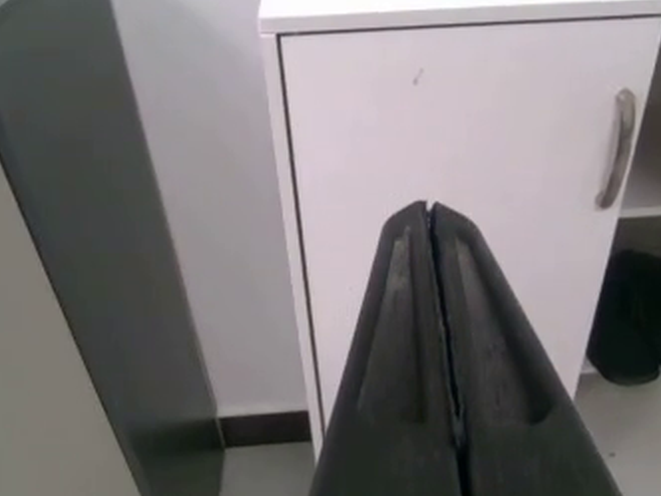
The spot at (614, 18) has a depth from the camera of 14.3 in.
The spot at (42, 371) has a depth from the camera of 20.5 in.
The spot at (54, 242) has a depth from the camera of 18.3 in.
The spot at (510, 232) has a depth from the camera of 17.6 in.
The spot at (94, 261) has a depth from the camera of 20.9 in.
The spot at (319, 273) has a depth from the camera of 18.4 in.
